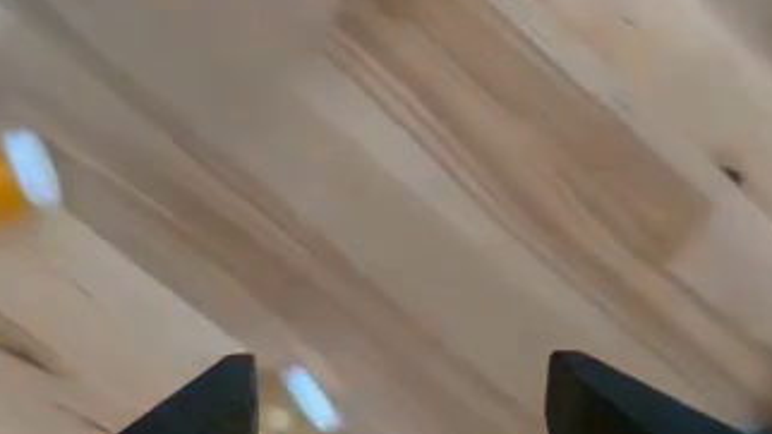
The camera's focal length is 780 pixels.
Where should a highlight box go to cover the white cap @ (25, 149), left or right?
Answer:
Left
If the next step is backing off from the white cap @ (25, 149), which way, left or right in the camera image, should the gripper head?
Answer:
Right
